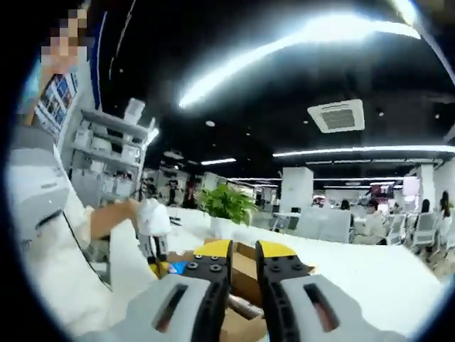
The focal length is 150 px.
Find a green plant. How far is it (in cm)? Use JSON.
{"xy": [223, 202], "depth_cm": 85.6}
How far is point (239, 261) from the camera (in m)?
0.392
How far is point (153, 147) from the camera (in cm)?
473.3
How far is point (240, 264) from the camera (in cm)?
36.0
